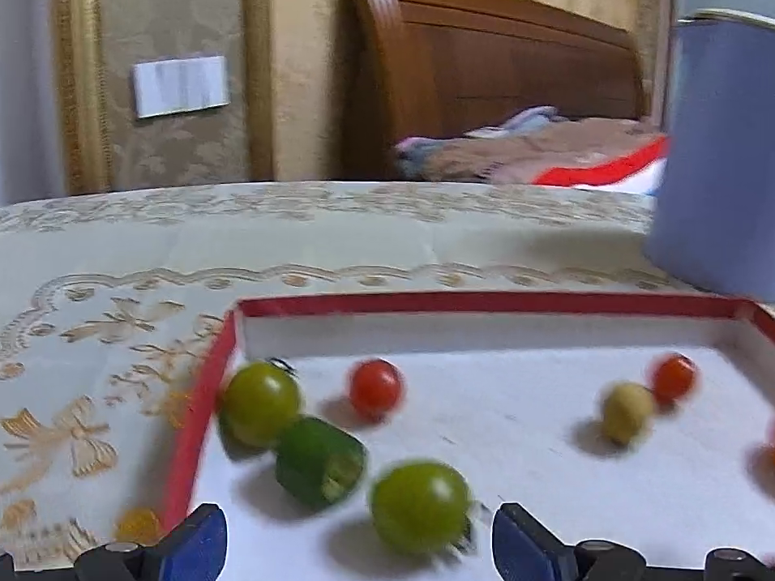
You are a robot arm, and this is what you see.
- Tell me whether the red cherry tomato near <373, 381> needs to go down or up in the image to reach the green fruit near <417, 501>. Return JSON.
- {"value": "down"}
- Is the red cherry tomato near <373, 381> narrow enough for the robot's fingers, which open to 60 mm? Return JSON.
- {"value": true}
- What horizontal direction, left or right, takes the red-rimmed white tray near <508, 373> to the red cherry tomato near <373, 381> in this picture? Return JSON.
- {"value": "left"}
